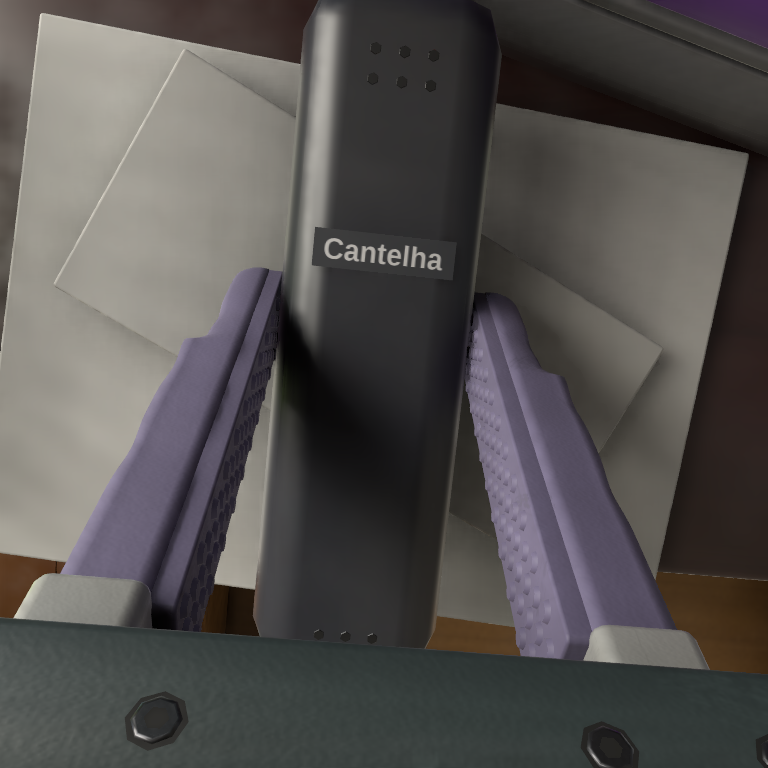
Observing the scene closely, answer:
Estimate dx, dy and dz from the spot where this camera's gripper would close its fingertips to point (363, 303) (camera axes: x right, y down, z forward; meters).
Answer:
(-0.002, 0.000, -0.022)

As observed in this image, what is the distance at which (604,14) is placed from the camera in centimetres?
15.7

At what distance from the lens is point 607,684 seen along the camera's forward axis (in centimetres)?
6.2

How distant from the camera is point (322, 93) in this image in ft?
0.467

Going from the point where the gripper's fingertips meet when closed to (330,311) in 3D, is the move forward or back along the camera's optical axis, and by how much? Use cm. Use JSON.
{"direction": "back", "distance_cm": 2.2}

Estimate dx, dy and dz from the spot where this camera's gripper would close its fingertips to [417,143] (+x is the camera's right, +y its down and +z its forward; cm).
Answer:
(0.9, -3.3, -2.5)

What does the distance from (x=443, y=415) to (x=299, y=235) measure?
0.164 feet

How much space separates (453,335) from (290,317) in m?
0.036

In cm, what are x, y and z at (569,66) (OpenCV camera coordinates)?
(5.1, -8.7, 18.8)

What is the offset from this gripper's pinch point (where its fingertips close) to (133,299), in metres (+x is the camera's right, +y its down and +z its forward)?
(-0.063, -0.005, 0.012)

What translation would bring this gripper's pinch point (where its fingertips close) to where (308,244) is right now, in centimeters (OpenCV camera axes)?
(-1.4, -1.2, -2.2)

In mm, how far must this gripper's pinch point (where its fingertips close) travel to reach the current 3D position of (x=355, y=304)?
22

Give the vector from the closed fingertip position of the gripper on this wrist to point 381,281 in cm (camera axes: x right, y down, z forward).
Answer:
(0.2, -0.4, -2.2)

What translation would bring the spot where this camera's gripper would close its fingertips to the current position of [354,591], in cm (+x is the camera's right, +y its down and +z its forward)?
(-0.4, 6.4, -1.5)

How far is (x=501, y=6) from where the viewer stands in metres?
0.169

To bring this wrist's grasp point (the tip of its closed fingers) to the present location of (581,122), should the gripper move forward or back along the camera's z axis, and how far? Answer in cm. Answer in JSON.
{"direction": "forward", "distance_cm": 2.5}

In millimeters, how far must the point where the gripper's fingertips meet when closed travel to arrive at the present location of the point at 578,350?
60

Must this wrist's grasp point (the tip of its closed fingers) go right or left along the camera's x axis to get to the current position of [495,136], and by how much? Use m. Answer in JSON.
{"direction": "right", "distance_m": 0.034}

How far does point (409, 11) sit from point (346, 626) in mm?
132

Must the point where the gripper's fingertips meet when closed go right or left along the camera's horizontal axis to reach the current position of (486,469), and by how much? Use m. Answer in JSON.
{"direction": "right", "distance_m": 0.022}
